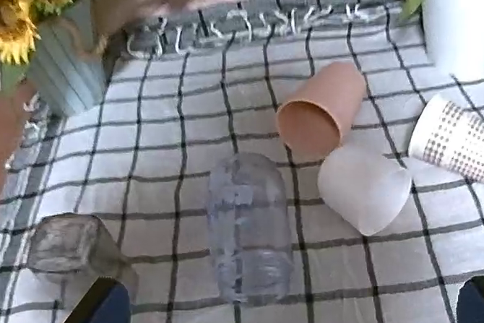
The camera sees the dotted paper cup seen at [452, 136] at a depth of 0.400 metres.
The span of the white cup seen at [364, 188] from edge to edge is 0.082 metres.
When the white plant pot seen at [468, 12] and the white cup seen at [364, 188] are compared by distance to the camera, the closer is the white cup.
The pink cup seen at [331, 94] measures 0.067 metres across.
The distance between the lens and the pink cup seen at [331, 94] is 0.444 metres.
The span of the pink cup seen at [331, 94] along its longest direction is 0.117 metres.
